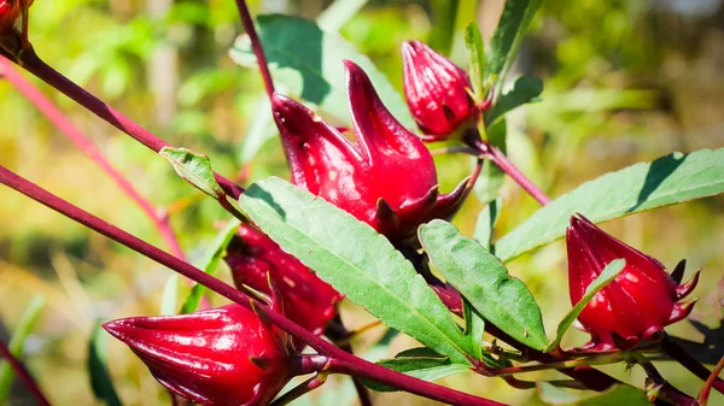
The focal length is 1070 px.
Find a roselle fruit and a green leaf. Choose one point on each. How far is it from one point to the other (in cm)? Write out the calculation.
Roselle fruit: at (366, 164), depth ≈ 24.7 cm
Green leaf: at (355, 262), depth ≈ 23.6 cm
Offset across the image ≈ 2.2 cm
Depth offset = 24.7 - 23.6 = 1.1 cm
Total distance = √(offset across the image² + depth offset²) = √(2.2² + 1.1²) = 2.5 cm
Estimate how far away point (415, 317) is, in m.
0.236
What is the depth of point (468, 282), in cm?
23.7
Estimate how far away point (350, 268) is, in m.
0.236
